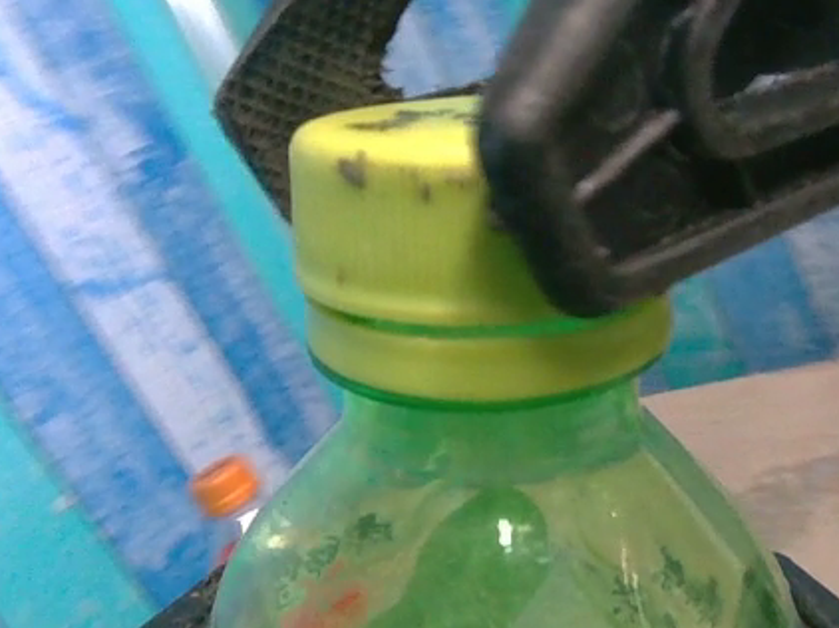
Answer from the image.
<question>Counting objects from the left edge of the photo, would the yellow-green cap near [396, 277] be counted before the orange cap near [223, 485]?</question>
<answer>no</answer>
<question>If someone named the wrong side of the orange cap near [223, 485] for the yellow-green cap near [396, 277] from the camera's view, which side would the error say: right or left?</question>
<answer>left</answer>
<question>If the photo were a map with north at the top, would the orange cap near [223, 485] be north of the yellow-green cap near [396, 277]?</question>
<answer>no</answer>
